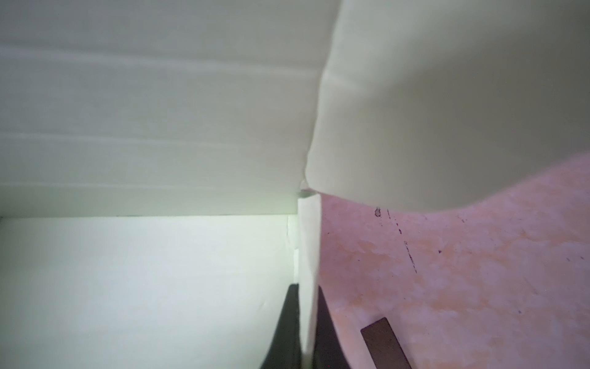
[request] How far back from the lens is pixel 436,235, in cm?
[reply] 28 cm
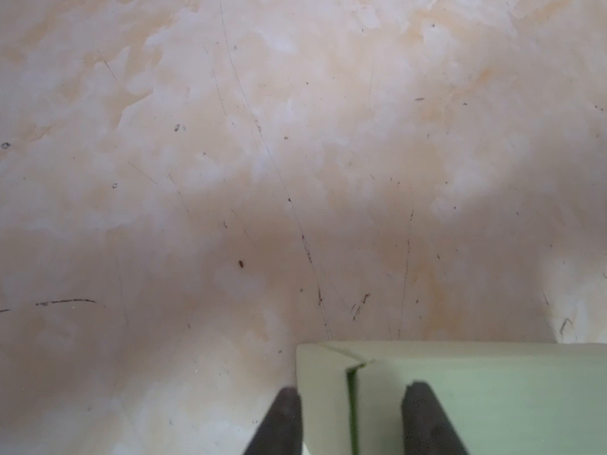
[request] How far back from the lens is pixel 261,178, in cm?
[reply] 22 cm
